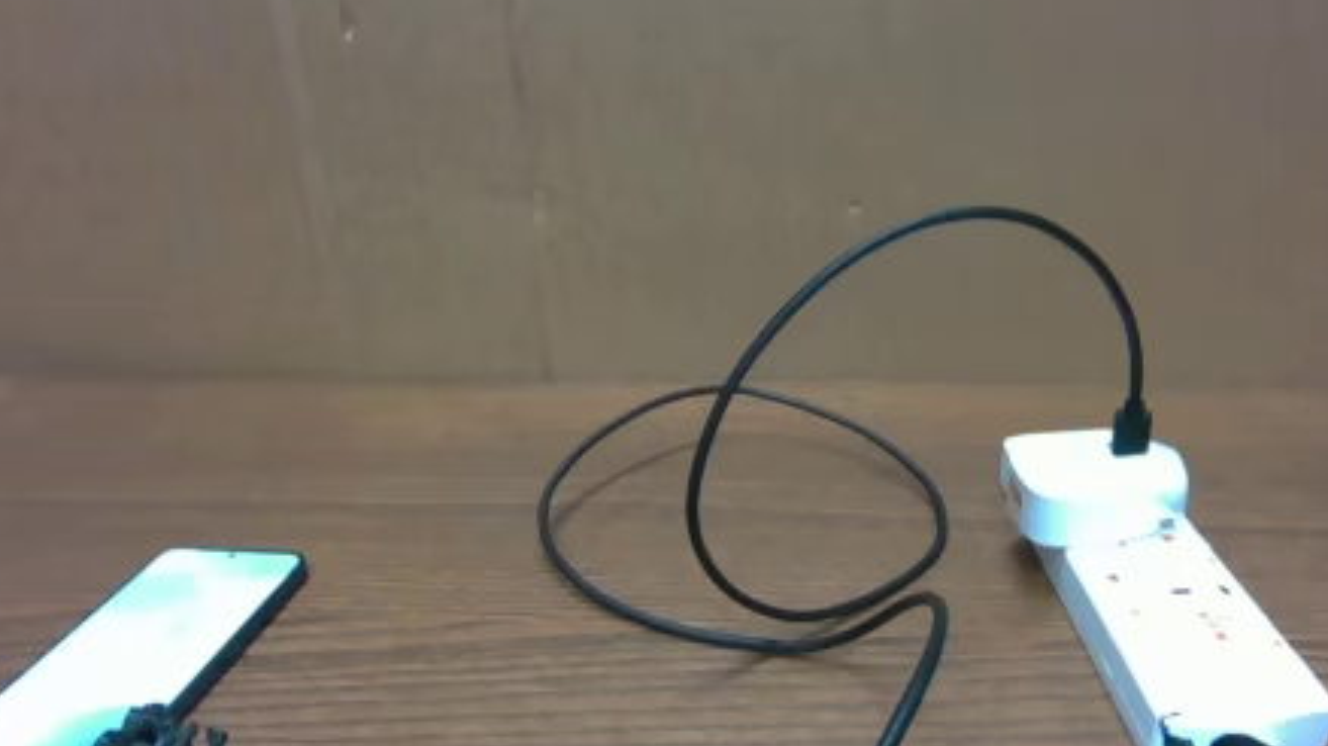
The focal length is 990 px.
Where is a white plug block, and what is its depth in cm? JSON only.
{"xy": [1202, 668], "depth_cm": 33.7}
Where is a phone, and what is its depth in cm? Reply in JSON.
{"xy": [159, 641], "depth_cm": 39.6}
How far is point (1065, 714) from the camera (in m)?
0.352
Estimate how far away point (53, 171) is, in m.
0.621
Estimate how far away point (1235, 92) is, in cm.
52.8
